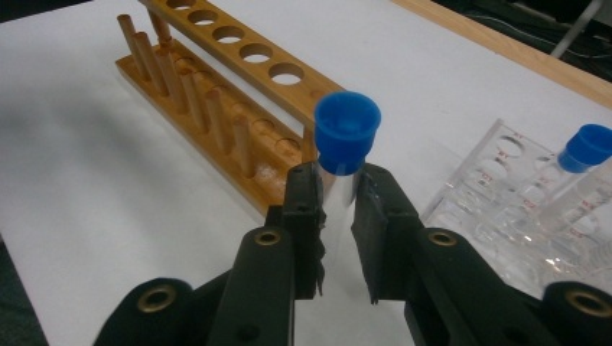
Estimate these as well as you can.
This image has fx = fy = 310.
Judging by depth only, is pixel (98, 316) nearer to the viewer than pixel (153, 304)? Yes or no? No
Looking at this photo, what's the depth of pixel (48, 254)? Roughly 206 mm
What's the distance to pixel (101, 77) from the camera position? Roughly 315 mm
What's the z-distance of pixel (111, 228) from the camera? Roughly 220 mm
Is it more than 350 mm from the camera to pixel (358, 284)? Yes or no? No
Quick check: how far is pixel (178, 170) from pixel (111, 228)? Roughly 62 mm
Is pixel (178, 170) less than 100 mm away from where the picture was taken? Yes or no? No
